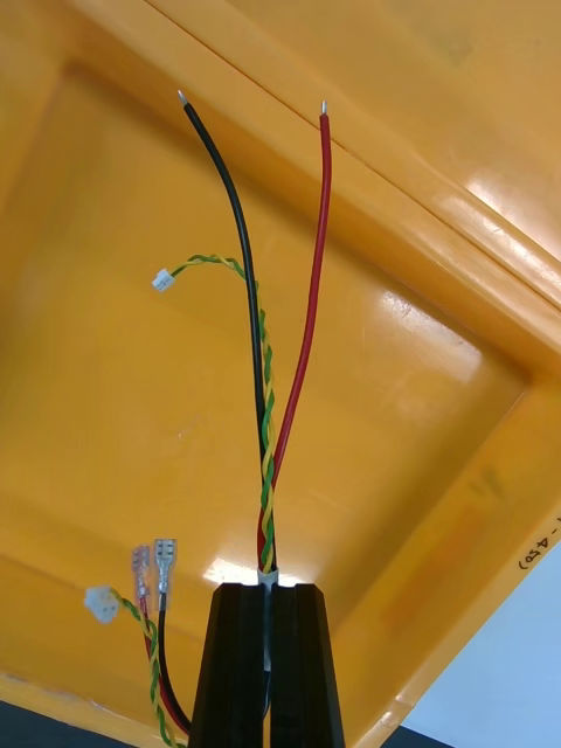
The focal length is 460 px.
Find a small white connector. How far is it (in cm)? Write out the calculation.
Pixel: (163, 282)
Edges: (155, 288), (170, 273)
Size in pixels = √((170 − 155)² + (288 − 273)²) = 21 px
True size ≈ 1.1 cm
Distance from the camera = focal length × true size ÷ size in pixels = 460 × 1.1 ÷ 21 = 24.1 cm
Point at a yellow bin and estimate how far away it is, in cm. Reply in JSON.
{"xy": [426, 445], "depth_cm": 28.7}
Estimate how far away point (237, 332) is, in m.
0.255
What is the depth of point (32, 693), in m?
0.230
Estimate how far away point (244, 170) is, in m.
0.226
